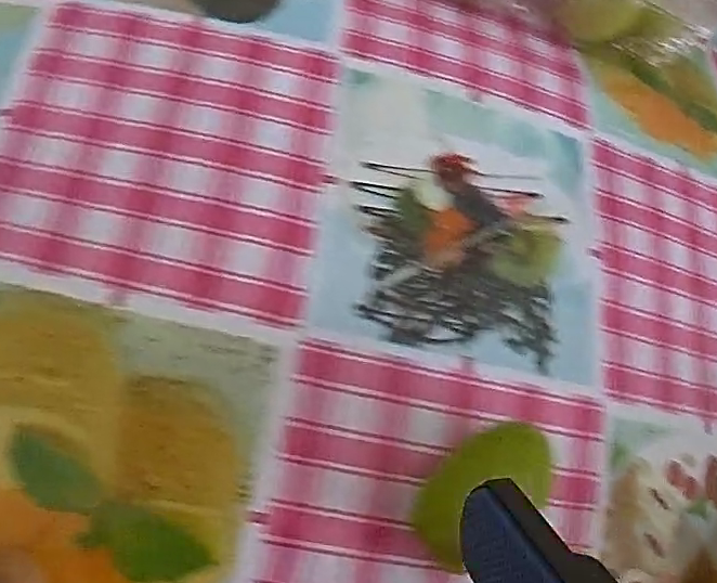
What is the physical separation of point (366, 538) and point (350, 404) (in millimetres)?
44

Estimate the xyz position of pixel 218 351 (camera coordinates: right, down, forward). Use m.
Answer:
(-0.045, 0.019, 0.210)

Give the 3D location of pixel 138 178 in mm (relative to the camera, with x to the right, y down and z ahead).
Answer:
(-77, -41, 225)

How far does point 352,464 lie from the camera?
21.0cm

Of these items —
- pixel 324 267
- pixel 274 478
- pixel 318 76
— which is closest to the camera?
pixel 274 478

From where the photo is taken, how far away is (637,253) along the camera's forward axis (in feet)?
0.918

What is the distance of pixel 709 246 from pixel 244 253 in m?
0.228

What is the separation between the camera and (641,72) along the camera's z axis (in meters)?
0.335

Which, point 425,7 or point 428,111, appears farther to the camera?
point 425,7

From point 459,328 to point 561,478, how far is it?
6.7 centimetres

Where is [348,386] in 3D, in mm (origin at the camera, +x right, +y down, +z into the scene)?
(-3, 31, 219)

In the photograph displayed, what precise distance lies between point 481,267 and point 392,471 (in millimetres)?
86

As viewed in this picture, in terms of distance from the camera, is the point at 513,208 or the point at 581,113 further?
the point at 581,113

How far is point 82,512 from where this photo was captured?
0.588 feet

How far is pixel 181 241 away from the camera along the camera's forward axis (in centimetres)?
22.0

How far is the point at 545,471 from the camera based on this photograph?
0.200 metres

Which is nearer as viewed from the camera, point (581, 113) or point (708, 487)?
point (708, 487)

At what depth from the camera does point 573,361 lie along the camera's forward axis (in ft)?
0.818

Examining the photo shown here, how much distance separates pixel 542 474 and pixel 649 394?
85mm

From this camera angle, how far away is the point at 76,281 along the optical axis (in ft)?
0.669

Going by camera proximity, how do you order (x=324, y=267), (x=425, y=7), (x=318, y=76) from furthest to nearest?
(x=425, y=7) > (x=318, y=76) > (x=324, y=267)

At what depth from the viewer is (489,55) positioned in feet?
0.971

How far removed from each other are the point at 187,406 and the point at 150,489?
0.029 m
